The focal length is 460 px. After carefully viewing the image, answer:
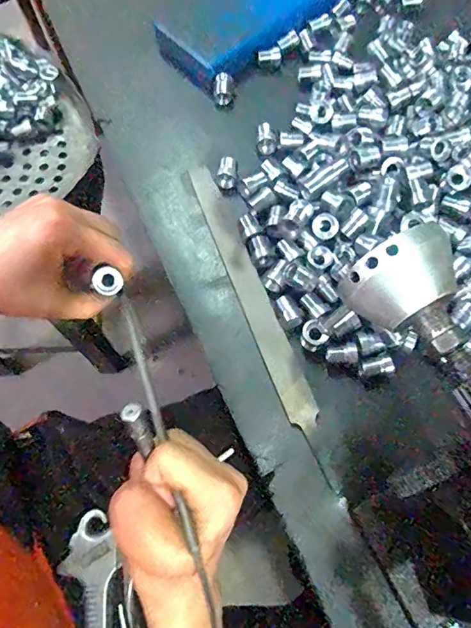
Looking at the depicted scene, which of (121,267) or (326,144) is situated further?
(326,144)

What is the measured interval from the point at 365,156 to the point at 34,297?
29.7 centimetres

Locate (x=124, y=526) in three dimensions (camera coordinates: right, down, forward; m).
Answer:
(-0.057, 0.109, 0.233)

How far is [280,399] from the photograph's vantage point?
34.8cm

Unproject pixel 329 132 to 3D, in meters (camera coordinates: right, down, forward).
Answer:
(0.087, -0.167, 0.419)

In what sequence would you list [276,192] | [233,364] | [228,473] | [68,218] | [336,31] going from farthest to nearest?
1. [336,31]
2. [276,192]
3. [233,364]
4. [68,218]
5. [228,473]

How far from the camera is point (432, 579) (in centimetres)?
29.4

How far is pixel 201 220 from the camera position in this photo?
0.408 m

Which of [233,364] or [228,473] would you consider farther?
[233,364]

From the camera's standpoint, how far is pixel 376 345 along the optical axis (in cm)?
35.1

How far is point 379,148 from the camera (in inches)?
16.01

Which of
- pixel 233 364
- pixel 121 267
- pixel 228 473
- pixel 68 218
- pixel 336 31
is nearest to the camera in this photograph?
pixel 228 473

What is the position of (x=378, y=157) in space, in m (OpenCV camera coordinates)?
(0.126, -0.138, 0.403)

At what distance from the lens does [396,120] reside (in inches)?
16.46

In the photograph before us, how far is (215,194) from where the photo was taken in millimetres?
420

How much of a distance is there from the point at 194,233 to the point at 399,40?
0.306m

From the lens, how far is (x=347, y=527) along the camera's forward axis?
0.317 metres

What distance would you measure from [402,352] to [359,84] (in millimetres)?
270

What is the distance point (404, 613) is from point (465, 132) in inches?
15.17

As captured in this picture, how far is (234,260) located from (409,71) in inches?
10.22

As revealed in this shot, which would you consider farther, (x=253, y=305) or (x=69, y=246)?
(x=253, y=305)

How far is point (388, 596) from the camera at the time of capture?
30.1 centimetres

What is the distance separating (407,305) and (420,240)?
28 millimetres
